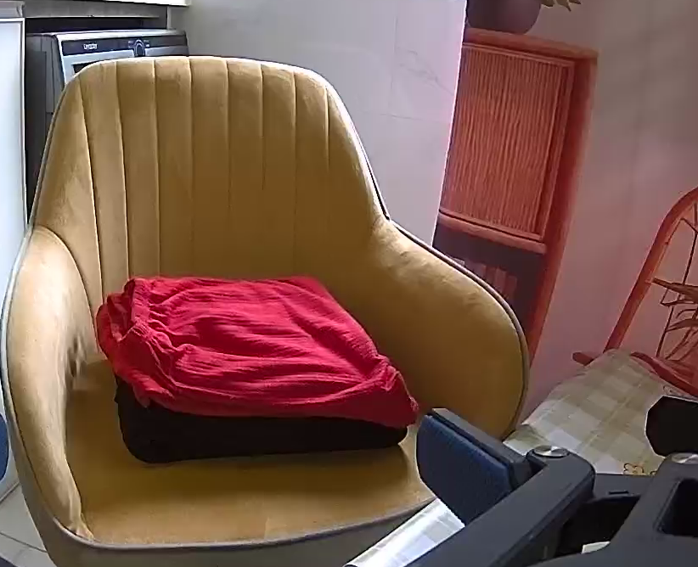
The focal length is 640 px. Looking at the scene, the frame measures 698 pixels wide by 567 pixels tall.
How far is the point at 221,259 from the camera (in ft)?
2.98

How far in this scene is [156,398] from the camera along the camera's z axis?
593 millimetres

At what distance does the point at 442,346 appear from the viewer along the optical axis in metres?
0.73

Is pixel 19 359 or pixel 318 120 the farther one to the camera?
pixel 318 120

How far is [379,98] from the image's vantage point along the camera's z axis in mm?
1459

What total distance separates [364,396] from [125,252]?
0.42m

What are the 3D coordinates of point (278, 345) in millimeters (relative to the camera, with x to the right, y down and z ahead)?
(-74, 66, 682)

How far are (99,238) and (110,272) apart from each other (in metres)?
0.05

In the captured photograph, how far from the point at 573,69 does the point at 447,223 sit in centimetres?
32.7

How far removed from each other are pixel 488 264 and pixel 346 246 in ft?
0.86

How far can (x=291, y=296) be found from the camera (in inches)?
31.52

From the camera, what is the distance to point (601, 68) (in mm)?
811

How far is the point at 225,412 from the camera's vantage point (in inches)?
23.86

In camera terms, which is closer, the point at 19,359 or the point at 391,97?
the point at 19,359

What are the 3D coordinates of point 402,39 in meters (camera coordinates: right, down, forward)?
(0.137, -0.541, 1.381)

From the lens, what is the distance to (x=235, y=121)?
0.85 m

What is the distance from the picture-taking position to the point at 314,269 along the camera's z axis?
0.92 metres

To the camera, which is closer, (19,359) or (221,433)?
(19,359)

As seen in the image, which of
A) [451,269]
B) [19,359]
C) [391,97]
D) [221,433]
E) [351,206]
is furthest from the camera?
[391,97]

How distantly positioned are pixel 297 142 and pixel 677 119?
1.748 ft

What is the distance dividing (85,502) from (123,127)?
48.6 centimetres

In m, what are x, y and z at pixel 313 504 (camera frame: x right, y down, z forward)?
(-0.027, 0.207, 0.583)

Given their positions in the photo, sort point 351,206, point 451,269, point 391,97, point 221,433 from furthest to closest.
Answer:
point 391,97 > point 351,206 > point 451,269 > point 221,433
